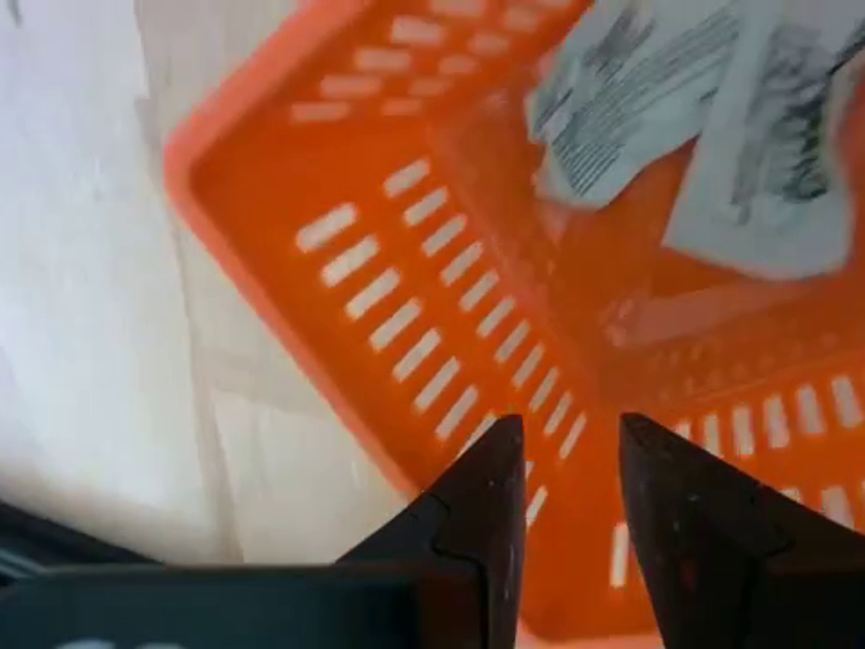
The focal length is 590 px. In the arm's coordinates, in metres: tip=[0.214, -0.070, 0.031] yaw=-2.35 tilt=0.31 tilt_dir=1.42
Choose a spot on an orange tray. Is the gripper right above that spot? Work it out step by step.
Orange tray: at (527, 271)
Where the gripper would land: (592, 341)
Offset right in the image ~ -0.015 m
Offset up in the image ~ 0.016 m
Image right, in the arm's axes = (cos(yaw), sin(yaw)) = (cos(-2.35), sin(-2.35)) = (-0.703, -0.711)
Image up, in the arm's axes = (-sin(yaw), cos(yaw)) = (0.711, -0.703)
Move = offset right * image right + offset up * image up = -0.015 * (-0.703, -0.711) + 0.016 * (0.711, -0.703) = (0.022, -0.001) m
New position = tip + move = (0.214, -0.070) + (0.022, -0.001) = (0.236, -0.071) m
Distance to move = sqrt(0.022**2 + (-0.001)**2) = 0.022 m
Lined up (within 0.02 m)? 0.022 >= 0.02, so no
